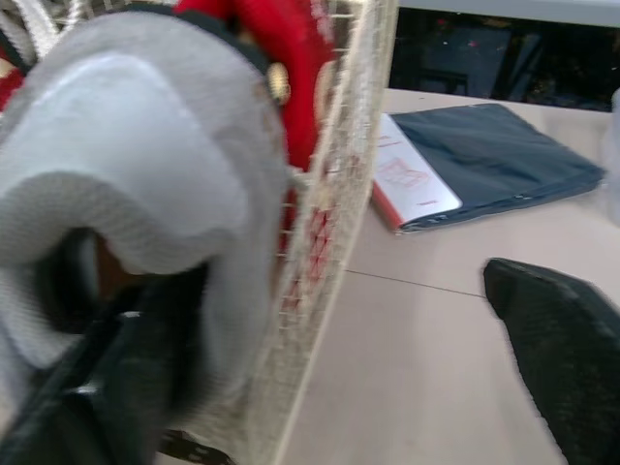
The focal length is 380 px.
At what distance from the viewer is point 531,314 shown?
0.079 meters

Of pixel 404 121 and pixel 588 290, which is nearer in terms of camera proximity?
pixel 588 290

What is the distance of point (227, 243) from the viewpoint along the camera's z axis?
2.61 inches

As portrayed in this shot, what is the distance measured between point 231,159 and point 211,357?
0.039 metres

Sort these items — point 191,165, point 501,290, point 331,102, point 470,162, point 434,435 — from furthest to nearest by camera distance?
point 470,162, point 434,435, point 331,102, point 501,290, point 191,165

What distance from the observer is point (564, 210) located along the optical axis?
333 mm

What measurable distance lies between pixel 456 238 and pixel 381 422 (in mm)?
162

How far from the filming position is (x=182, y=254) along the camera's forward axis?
61mm

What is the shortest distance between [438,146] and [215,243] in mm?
348

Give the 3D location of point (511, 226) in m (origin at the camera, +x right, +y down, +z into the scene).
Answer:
(0.168, -0.007, 0.315)

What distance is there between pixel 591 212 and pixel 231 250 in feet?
1.231

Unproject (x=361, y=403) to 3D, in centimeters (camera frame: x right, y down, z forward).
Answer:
(2.8, 9.2, 20.7)

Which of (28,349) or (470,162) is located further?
(470,162)

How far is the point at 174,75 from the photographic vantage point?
0.064m

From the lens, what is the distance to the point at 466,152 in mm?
365

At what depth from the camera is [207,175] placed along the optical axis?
62 mm

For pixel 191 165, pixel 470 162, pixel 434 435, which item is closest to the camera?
pixel 191 165

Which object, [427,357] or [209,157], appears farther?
[427,357]

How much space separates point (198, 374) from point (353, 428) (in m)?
0.150

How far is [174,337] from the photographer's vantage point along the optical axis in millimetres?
68

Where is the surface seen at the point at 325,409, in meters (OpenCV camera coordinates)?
(0.008, 0.094, 0.204)

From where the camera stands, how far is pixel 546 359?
0.074m

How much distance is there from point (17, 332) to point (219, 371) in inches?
1.43
